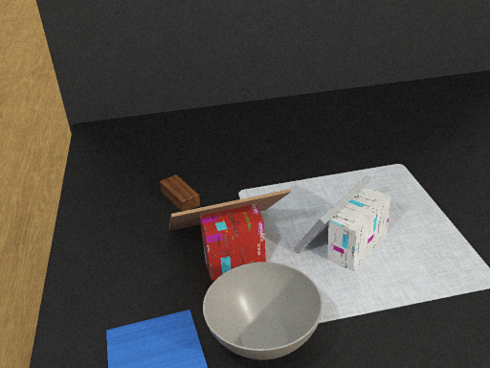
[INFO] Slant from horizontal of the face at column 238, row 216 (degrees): 0
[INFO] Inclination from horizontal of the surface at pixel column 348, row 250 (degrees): 90
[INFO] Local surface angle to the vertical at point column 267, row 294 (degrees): 39
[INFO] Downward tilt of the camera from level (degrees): 34
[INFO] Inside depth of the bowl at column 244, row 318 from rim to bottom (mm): 64
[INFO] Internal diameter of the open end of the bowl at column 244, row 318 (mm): 147
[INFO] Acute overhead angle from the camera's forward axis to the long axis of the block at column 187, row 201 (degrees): 32
